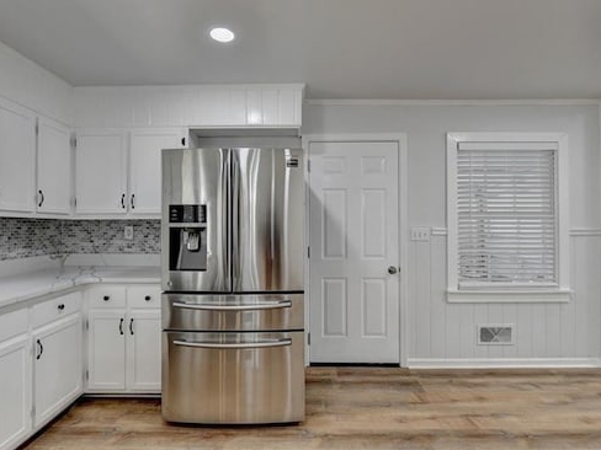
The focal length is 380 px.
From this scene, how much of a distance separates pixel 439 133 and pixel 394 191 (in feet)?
2.17

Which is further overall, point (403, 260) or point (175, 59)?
point (403, 260)

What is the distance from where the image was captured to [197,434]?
2.36 meters

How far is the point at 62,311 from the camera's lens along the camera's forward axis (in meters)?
2.39

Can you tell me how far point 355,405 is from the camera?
275cm

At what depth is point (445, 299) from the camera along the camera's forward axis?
3483 mm

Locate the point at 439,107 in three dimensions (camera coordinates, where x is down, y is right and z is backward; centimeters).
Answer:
(-106, 124, -347)

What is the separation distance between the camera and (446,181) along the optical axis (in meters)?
3.48

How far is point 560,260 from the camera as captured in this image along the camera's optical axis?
3.50m

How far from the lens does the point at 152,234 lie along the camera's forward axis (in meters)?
3.34

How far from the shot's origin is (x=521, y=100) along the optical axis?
3.47 metres

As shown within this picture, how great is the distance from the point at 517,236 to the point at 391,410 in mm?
1966

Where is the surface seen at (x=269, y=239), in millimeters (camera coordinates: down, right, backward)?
(88, -200, -2411)

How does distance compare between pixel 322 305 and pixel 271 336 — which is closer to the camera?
pixel 271 336

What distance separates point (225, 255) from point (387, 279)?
1.67 meters

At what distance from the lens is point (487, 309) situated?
11.4 feet

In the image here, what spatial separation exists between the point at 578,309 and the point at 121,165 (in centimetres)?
414

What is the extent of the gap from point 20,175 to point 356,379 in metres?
2.89

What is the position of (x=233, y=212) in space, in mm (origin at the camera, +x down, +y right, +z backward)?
(-82, -424, -2398)

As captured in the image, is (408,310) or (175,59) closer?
(175,59)

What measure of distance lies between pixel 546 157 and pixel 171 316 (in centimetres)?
345
